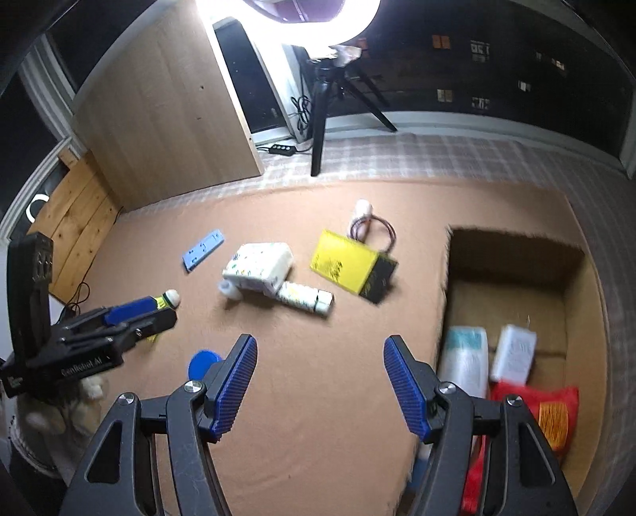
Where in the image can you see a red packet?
(549, 413)

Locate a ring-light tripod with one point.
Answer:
(320, 119)

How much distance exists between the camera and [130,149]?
414 mm

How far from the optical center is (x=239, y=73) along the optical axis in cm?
35.6

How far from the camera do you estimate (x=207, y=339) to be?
0.277 meters

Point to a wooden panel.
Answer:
[167,115]

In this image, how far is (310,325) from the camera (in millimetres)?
250

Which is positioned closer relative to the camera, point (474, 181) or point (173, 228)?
point (474, 181)

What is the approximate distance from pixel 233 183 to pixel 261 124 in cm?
17.4

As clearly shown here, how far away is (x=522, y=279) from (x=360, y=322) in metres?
0.185

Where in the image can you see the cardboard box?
(447,254)

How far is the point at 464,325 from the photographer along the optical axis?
0.198 m

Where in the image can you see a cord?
(393,234)

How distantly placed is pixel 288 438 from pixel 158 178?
609 millimetres

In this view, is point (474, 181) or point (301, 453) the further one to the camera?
point (474, 181)

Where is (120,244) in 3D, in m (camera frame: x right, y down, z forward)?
(-0.548, -0.085, 0.508)

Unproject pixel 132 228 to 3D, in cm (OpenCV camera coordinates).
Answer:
(-50.9, -12.8, 52.0)

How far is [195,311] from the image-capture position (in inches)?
12.01

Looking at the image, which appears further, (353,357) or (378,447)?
(353,357)

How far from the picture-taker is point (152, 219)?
1.633 feet

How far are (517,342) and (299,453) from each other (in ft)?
0.715

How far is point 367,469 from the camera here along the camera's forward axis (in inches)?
6.39
